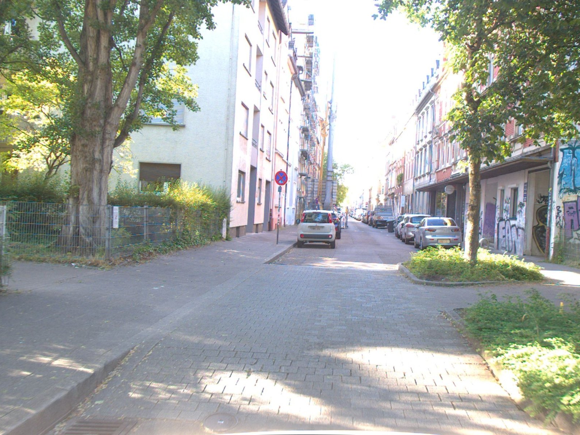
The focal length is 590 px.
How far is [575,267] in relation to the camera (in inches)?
699

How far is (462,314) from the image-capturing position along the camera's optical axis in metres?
7.70

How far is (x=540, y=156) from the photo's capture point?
20742mm

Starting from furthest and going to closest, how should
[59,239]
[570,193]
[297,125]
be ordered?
[297,125]
[570,193]
[59,239]

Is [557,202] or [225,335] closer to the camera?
[225,335]

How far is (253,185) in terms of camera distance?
30.4m

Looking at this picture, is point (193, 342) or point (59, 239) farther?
point (59, 239)

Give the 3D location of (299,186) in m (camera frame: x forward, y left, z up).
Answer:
(58.84, -0.98, 2.99)

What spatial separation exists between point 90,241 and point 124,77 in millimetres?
4991

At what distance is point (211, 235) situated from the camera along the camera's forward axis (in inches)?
824

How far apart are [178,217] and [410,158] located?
54.5 metres

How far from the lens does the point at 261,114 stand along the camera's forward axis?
101 feet

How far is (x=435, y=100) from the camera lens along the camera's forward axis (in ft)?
163

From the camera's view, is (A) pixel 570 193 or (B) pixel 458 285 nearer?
(B) pixel 458 285

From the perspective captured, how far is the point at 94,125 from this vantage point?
13.3m

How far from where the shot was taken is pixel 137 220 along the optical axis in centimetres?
1588

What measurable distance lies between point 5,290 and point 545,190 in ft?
69.6

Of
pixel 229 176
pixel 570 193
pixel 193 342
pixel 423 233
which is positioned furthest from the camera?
pixel 423 233

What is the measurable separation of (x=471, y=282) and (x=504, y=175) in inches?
661

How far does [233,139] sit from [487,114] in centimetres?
1202

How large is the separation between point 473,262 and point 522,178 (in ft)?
37.9

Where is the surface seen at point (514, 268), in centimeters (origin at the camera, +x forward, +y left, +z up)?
(1429, -554, -120)

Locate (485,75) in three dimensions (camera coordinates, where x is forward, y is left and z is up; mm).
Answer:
(14597, -4914, 3399)
